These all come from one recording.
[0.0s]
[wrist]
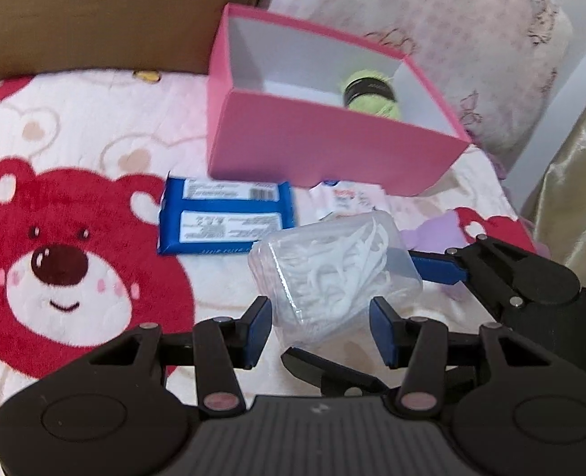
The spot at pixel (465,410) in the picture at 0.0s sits 53 millimeters from the camera.
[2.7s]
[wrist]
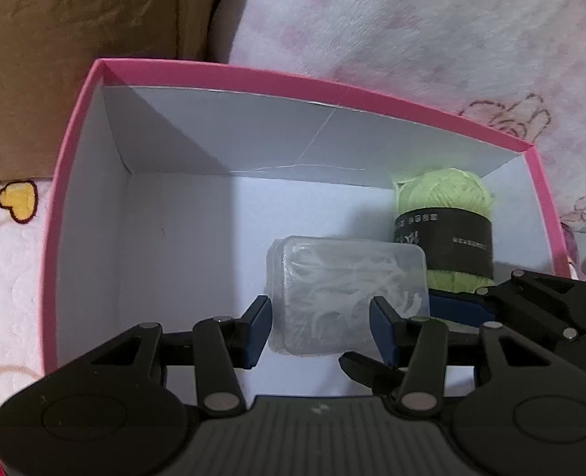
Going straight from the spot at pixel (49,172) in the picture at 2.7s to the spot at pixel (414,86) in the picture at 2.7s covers 237 millimeters.
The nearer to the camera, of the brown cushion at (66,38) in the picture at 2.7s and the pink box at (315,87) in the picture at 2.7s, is the brown cushion.
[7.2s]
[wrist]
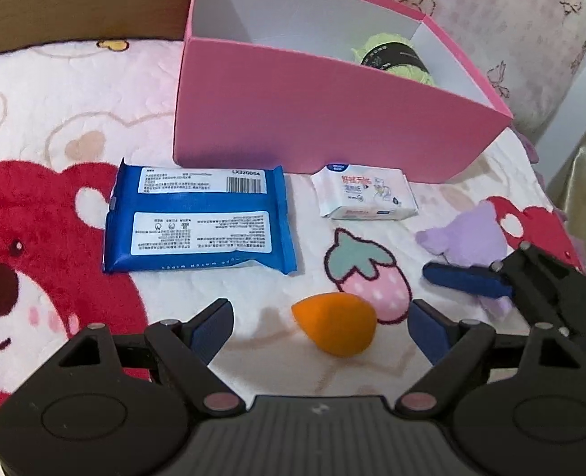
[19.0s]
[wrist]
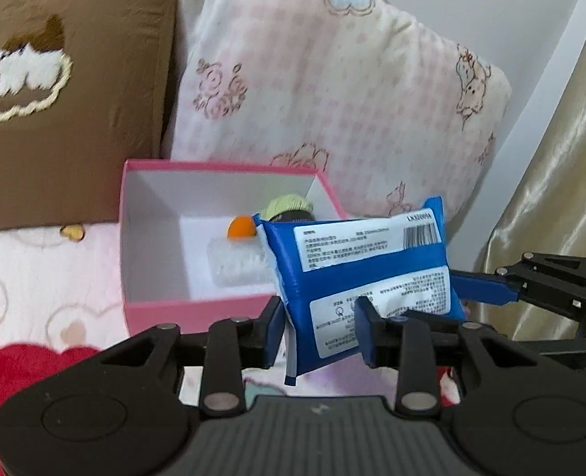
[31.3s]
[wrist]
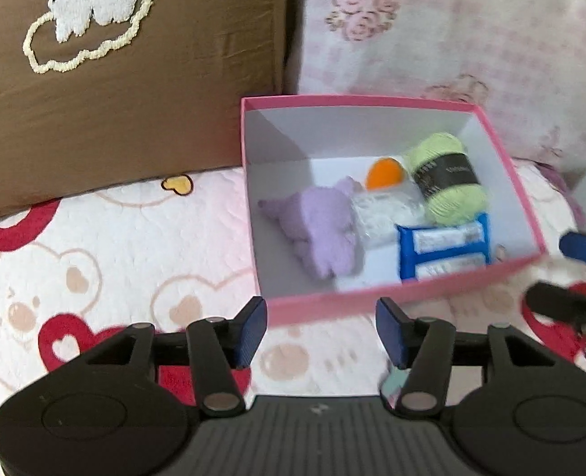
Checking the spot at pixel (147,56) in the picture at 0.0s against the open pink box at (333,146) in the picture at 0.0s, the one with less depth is the open pink box at (333,146) in the picture at 0.0s.
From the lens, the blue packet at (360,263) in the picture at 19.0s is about 164 millimeters away.
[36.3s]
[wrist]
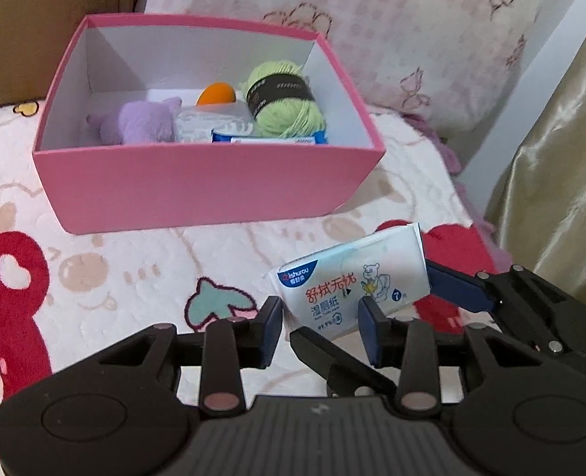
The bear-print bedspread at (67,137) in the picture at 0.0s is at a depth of 294 millimeters.
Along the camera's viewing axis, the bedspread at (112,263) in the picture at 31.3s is 340 millimeters out.
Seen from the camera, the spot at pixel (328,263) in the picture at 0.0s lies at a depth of 159 millimeters.
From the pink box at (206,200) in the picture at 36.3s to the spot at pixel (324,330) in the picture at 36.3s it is 166 millimeters.
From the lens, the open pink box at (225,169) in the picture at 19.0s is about 447 millimeters away.
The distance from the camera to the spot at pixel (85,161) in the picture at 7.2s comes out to 220 millimeters.
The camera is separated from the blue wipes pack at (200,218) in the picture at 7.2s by 212 millimeters.
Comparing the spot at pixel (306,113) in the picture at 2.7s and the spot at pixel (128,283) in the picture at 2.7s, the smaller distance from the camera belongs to the spot at pixel (306,113) in the picture at 2.7s.
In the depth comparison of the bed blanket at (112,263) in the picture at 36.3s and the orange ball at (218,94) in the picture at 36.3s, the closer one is the bed blanket.
